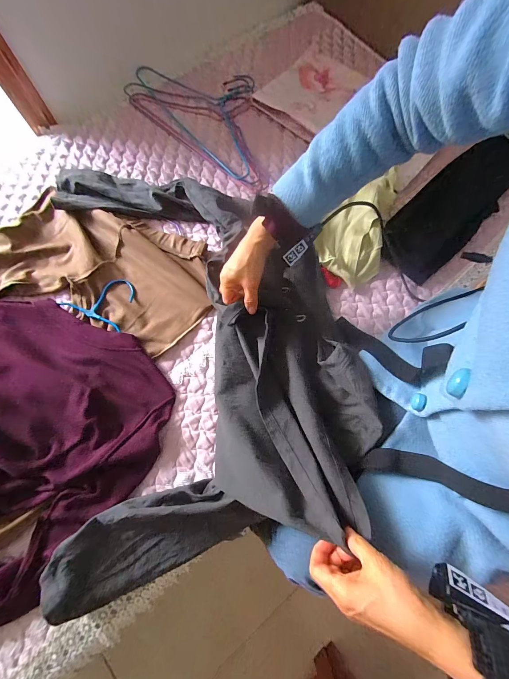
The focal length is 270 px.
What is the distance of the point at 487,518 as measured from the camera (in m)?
0.29

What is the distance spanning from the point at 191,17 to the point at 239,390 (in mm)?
933

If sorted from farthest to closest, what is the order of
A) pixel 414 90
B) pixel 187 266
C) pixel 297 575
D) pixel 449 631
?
pixel 187 266 > pixel 297 575 > pixel 414 90 > pixel 449 631

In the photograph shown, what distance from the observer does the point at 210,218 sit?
21.10 inches

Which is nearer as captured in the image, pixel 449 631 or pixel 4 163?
pixel 449 631

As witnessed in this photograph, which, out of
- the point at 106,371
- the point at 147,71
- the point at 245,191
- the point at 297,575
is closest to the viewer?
the point at 297,575

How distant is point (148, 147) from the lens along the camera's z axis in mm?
640

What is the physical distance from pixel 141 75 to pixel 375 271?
0.73 meters

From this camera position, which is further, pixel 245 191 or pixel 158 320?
pixel 245 191

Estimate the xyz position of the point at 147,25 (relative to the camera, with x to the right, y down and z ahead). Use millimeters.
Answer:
(-261, -770, 745)

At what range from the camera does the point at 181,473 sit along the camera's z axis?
0.41 metres

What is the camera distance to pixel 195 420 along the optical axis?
44.5cm

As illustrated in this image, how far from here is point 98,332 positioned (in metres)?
0.49

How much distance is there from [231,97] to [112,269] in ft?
1.66

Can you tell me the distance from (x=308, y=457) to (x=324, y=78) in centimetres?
87.3

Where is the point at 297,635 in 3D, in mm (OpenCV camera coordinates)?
(148, 1004, 834)

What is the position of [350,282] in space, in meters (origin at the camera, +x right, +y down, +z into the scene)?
(0.181, -0.103, 0.513)

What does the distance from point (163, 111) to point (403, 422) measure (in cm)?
83.5

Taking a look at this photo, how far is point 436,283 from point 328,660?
952 mm

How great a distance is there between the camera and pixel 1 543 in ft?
1.23

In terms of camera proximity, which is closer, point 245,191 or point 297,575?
point 297,575

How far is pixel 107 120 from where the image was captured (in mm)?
678

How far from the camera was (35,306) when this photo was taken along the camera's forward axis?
49.3cm
